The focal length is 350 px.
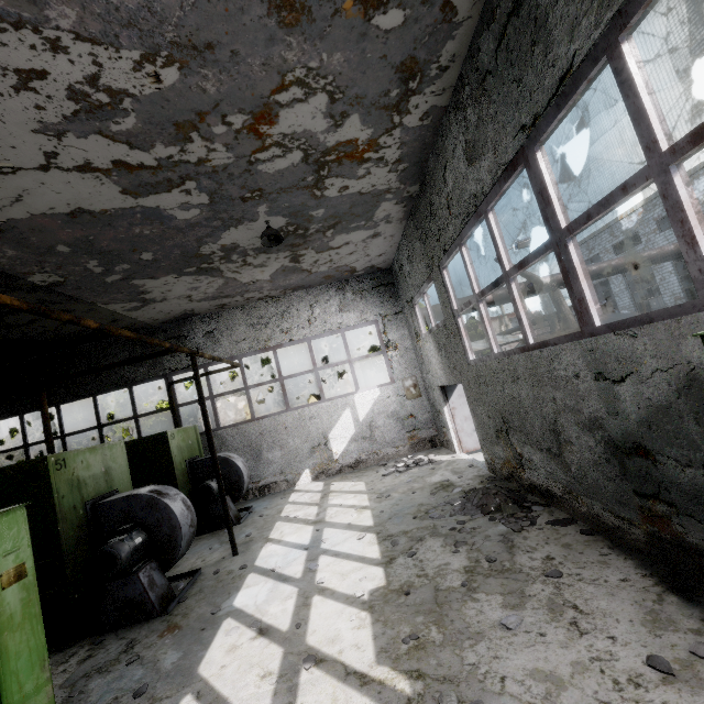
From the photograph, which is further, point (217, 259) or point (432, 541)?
point (217, 259)

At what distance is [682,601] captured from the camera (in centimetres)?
334

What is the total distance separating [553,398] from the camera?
16.6 feet

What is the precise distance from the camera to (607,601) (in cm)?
358

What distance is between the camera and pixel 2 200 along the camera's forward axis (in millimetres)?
5414

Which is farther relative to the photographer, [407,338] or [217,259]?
[407,338]

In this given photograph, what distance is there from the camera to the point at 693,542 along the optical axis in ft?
11.1

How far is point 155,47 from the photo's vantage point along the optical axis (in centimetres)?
388

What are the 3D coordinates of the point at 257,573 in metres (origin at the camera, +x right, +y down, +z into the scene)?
(-1.69, 3.99, 6.34)

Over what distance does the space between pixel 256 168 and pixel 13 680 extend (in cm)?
700

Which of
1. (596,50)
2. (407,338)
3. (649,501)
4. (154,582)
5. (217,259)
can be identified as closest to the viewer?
(596,50)

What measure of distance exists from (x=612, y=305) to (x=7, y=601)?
4550 centimetres

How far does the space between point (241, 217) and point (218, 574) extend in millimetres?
7201

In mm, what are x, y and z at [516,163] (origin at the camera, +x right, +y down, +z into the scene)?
(2150, -2466, 4602)

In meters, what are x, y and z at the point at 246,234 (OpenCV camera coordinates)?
(-2.48, -2.77, 8.31)

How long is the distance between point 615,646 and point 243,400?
34.8 meters

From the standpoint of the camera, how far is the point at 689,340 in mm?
2934

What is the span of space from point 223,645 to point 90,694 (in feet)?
5.18

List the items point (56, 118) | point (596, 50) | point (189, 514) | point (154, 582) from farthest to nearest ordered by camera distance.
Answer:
1. point (189, 514)
2. point (154, 582)
3. point (56, 118)
4. point (596, 50)

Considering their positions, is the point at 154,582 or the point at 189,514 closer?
the point at 154,582

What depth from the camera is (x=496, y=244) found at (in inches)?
220

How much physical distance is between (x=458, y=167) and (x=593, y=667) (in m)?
6.63

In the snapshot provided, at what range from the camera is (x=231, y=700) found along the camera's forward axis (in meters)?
3.60
